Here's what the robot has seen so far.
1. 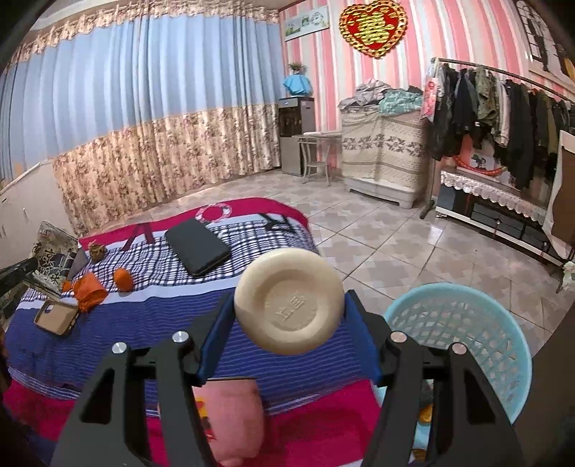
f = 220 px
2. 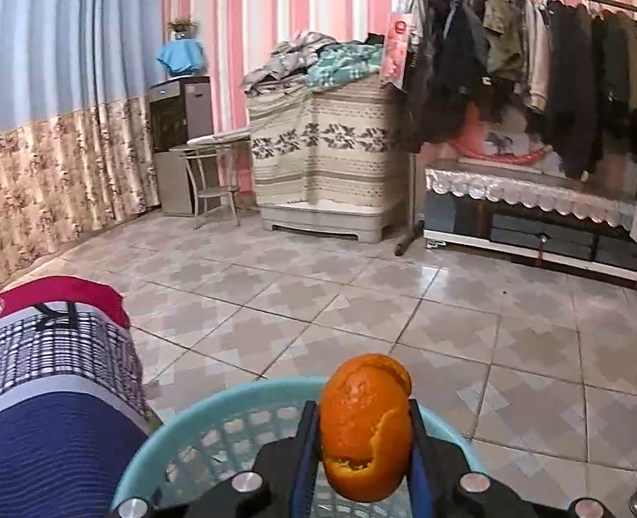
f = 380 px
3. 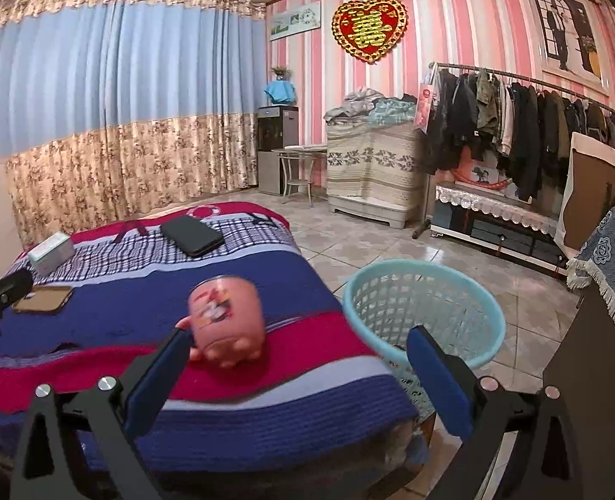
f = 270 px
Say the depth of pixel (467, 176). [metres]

1.88 m

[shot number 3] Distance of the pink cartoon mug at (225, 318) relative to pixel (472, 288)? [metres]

0.39 m

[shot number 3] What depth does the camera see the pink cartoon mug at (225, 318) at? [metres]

0.23 m

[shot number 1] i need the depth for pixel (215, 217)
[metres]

0.46 m

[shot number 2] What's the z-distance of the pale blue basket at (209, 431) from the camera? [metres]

0.28 m

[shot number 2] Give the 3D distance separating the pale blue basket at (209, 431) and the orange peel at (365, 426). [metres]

0.24 m

